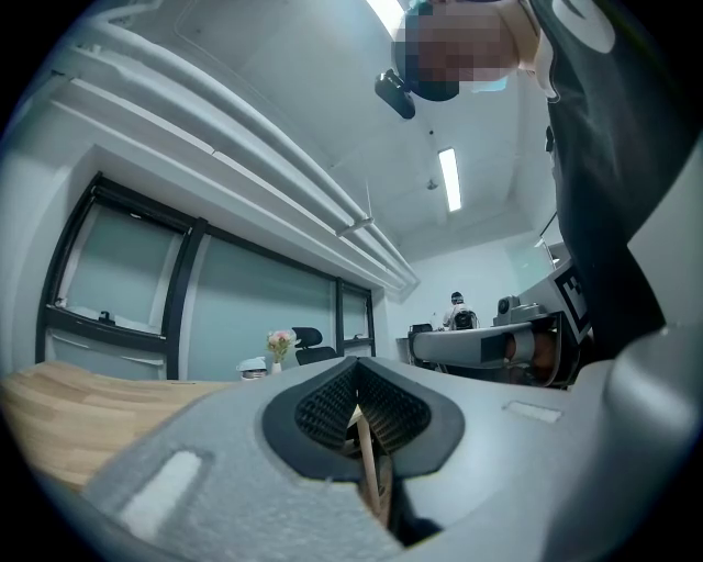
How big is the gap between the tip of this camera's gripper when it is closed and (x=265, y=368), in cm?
52.6

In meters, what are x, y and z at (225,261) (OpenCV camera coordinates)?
(-1.045, -0.145, 1.136)

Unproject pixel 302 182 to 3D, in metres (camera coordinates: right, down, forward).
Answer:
(-0.383, -0.707, 1.075)

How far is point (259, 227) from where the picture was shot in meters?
1.126

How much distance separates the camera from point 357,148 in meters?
1.831

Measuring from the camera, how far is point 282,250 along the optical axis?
4.902 ft

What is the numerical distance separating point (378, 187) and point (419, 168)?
689 millimetres

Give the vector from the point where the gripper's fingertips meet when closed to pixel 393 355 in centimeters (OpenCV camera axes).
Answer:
(66.0, 125.9, 258.4)

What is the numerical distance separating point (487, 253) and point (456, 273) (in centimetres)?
76.3

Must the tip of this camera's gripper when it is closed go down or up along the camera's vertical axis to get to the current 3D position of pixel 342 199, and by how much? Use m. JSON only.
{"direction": "up", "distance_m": 0.677}

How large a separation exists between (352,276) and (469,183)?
262.1 cm

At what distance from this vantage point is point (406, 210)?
2.954 meters

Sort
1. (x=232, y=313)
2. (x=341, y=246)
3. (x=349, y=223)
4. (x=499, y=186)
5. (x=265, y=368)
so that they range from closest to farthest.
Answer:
(x=265, y=368) → (x=232, y=313) → (x=349, y=223) → (x=341, y=246) → (x=499, y=186)

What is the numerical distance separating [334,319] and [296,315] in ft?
2.025

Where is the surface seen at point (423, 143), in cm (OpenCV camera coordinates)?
(90.3, -181.6, 174.0)

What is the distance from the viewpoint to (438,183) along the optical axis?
6.789 ft

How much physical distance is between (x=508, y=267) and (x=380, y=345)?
111.28 inches

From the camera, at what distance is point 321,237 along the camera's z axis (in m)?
1.678

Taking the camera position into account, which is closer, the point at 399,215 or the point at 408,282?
the point at 399,215

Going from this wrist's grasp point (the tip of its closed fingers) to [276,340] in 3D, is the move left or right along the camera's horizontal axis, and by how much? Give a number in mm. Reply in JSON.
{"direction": "left", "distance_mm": 433}

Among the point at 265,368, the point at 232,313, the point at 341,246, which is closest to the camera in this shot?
the point at 265,368

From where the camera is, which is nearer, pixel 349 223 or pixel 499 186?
pixel 349 223

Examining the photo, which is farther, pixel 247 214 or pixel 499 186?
pixel 499 186

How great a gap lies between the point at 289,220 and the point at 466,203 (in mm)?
3296

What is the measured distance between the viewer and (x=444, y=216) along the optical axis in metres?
3.092

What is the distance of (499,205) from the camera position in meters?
2.713

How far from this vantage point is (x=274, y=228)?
3.994 ft
